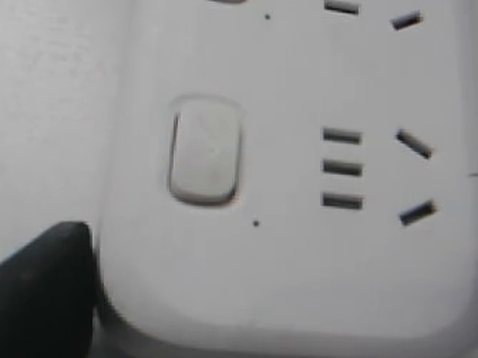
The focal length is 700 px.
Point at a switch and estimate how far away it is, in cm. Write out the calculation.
Location: (205, 151)
Edges: (200, 203), (211, 100)
Span in the image = √((211 - 200)² + (203 - 100)²) = 104 px
Physical span ≈ 1.9 cm
Depth = focal length × physical span / span in the image = 700 × 1.9 / 104 = 12.8 cm
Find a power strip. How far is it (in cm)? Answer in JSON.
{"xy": [298, 290], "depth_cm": 11.5}
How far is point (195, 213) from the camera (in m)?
0.118
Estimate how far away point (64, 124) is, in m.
0.151
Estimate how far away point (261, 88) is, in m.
0.130
